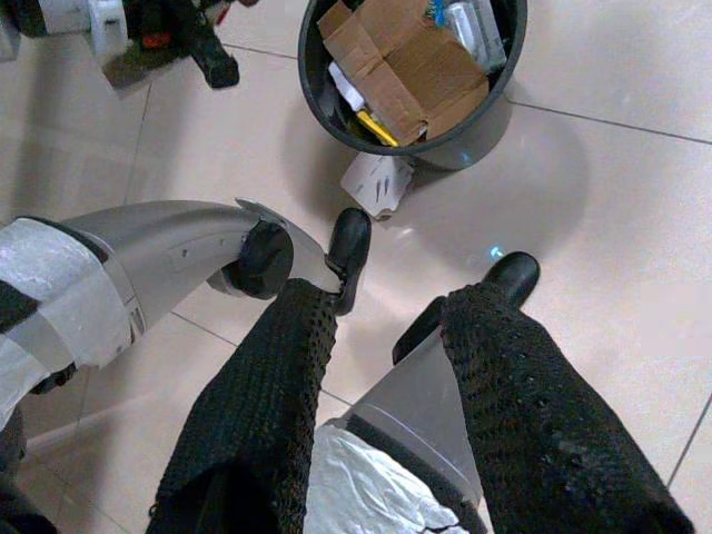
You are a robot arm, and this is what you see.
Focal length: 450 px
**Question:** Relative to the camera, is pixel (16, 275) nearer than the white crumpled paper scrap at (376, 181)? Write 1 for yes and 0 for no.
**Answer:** 1

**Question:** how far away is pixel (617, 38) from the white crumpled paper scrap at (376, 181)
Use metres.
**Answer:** It comes to 0.372 metres.

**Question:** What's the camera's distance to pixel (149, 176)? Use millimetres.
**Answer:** Depth: 910 millimetres.

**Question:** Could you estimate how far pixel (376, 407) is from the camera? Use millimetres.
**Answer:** The depth is 220 millimetres.

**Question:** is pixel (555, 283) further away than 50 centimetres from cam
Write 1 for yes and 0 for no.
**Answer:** 1

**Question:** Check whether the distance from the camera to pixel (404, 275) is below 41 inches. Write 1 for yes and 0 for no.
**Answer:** 1

